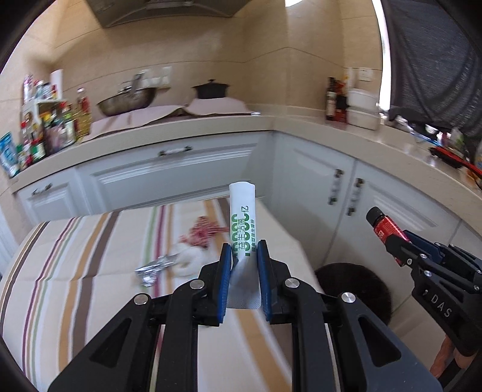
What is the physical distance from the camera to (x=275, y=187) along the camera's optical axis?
0.852 m

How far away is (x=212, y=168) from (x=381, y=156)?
0.578m

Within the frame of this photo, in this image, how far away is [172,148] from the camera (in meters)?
0.594

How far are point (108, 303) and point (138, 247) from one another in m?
0.128

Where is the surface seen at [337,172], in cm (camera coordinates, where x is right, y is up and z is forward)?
(27.2, 8.5, 47.8)

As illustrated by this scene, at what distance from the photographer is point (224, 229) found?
0.345m

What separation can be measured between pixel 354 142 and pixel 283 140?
1.161ft

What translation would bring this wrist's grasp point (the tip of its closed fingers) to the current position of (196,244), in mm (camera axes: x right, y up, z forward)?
(-78, -34, 162)

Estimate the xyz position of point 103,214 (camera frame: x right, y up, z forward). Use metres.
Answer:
(-0.375, -0.032, 0.389)

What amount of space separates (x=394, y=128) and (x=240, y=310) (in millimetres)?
1016

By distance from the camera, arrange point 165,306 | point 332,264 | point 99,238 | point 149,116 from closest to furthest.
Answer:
point 165,306, point 99,238, point 332,264, point 149,116

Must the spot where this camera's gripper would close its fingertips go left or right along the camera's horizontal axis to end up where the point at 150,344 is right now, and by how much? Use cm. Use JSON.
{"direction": "left", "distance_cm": 3.5}

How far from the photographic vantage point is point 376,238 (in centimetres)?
41.8

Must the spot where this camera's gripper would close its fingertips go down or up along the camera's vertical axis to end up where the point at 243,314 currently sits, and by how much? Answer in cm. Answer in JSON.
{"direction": "down", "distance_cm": 10.8}

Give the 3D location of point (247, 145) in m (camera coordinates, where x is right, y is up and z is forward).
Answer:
(0.015, 0.231, 0.720)

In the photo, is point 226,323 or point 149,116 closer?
point 226,323

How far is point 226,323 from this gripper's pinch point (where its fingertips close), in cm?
13.2

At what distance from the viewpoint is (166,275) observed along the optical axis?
253 millimetres

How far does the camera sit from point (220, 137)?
0.656 metres

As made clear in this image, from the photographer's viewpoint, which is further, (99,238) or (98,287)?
(99,238)

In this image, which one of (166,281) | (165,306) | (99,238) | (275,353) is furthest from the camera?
(99,238)

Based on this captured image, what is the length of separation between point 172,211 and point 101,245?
18.5 centimetres

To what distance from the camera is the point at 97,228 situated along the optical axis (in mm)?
340

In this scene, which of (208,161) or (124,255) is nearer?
(124,255)

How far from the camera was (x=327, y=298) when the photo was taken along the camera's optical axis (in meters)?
0.069

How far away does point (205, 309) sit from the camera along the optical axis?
0.067 m

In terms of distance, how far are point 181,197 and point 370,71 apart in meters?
1.182
